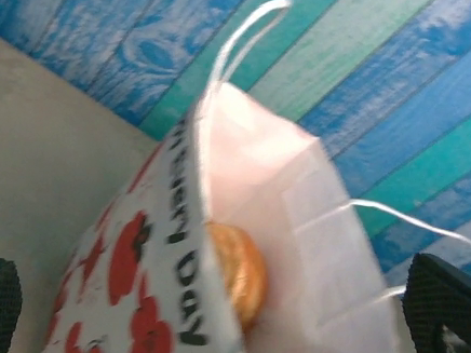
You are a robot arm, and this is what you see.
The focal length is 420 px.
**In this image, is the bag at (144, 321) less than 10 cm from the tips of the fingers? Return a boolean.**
false

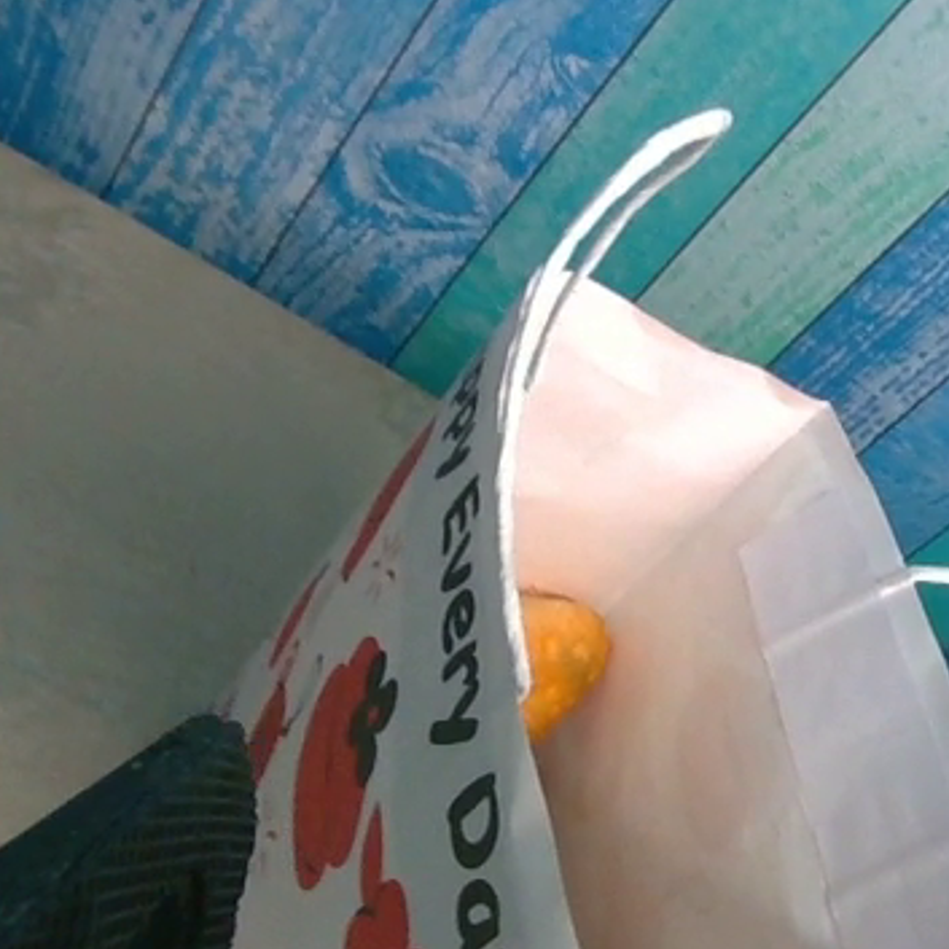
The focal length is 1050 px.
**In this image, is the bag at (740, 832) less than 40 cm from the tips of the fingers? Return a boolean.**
true

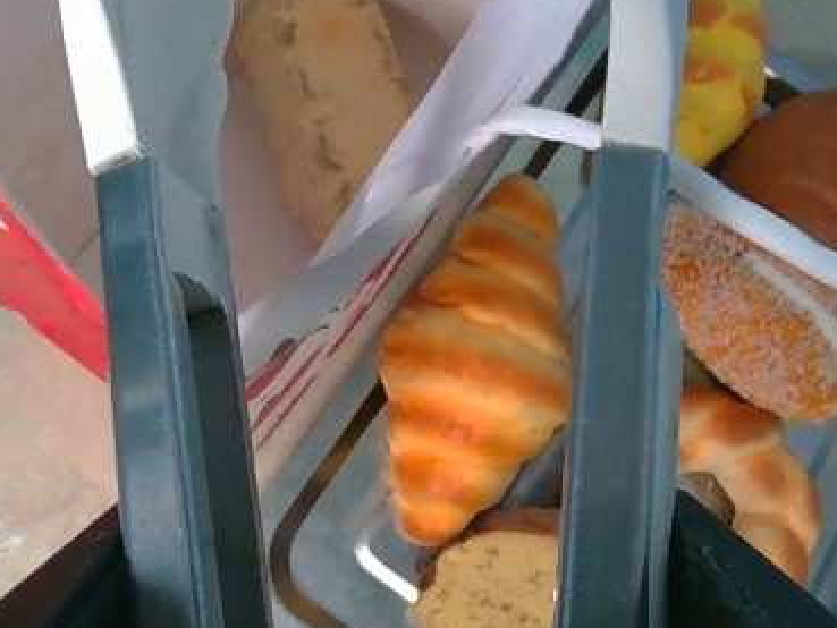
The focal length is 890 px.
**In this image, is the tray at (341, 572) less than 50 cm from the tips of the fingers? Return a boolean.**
true

